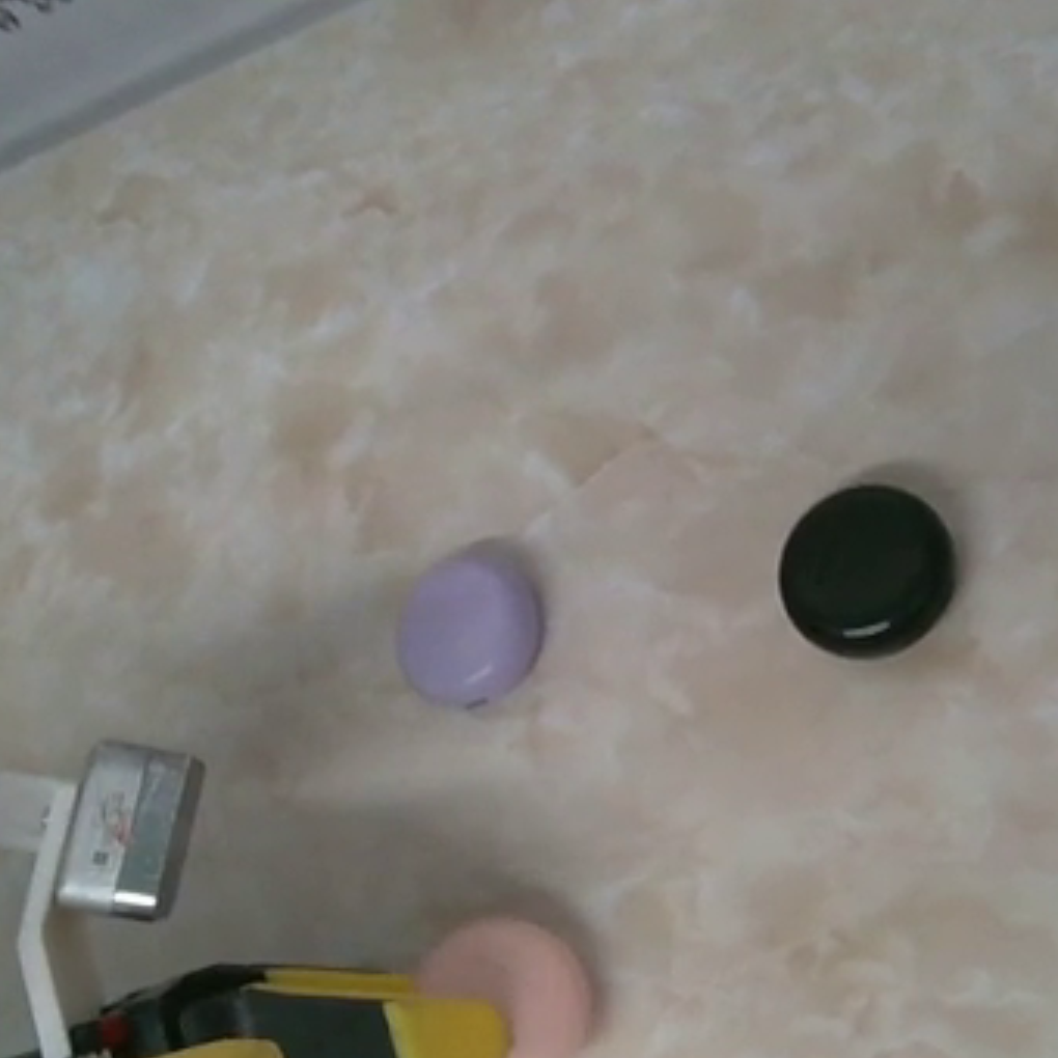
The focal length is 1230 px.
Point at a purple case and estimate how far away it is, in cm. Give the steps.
Pixel: (474, 630)
Opposite edges: (446, 557), (494, 702)
Span in pixels = √((494 - 446)² + (702 - 557)²) = 153 px
Real span ≈ 5.0 cm
Distance = focal length × real span / span in pixels = 1230 × 5.0 / 153 = 40.2 cm
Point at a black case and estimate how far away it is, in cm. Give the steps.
Pixel: (872, 567)
Opposite edges: (803, 635), (931, 507)
Span in pixels = √((931 - 803)² + (635 - 507)²) = 181 px
Real span ≈ 4.9 cm
Distance = focal length × real span / span in pixels = 1230 × 4.9 / 181 = 33.3 cm
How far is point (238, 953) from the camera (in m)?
0.410
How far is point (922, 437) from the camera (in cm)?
35.6
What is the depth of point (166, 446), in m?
0.502
